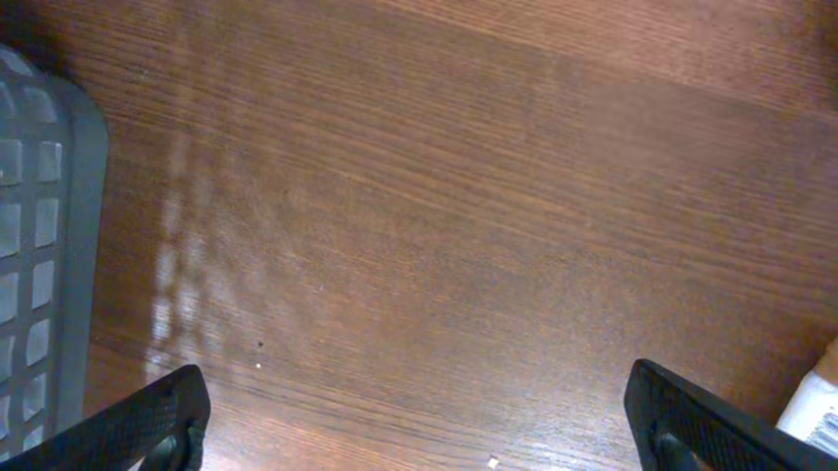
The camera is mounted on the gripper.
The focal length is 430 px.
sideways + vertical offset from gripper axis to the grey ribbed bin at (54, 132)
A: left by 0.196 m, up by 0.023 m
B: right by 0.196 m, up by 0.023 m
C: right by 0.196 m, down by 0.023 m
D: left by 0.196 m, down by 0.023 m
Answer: A: left by 0.196 m, up by 0.023 m
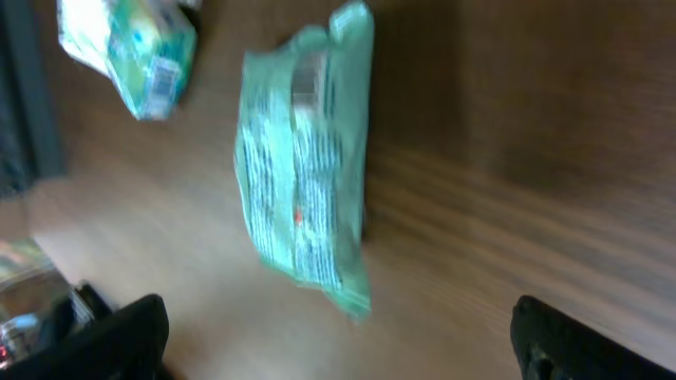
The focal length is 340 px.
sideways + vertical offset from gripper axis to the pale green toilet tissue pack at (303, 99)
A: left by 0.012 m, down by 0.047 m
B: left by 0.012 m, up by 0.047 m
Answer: B: left by 0.012 m, up by 0.047 m
